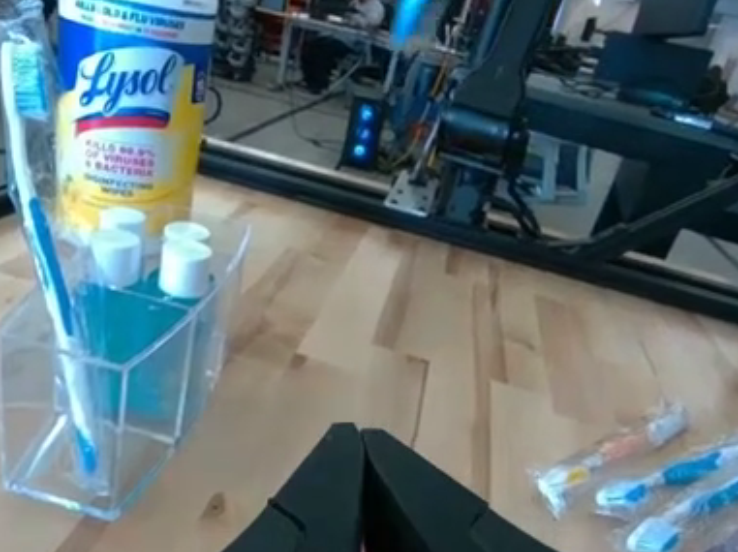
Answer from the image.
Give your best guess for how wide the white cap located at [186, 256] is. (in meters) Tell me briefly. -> The white cap located at [186, 256] is approximately 0.022 meters in width.
